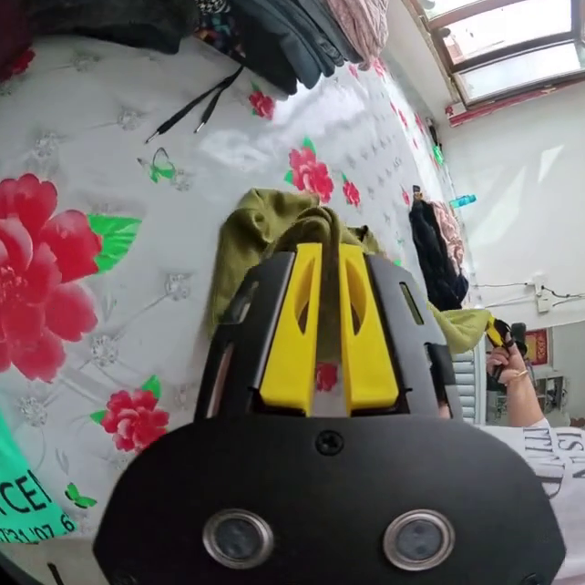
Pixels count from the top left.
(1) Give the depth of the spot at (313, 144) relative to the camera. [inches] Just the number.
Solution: 23.4
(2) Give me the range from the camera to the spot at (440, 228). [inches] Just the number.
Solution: 43.7
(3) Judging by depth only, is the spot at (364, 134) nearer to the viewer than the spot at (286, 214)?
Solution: No.
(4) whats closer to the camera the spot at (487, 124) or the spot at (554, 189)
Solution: spot at (554, 189)
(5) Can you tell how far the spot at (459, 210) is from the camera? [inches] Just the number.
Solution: 83.1
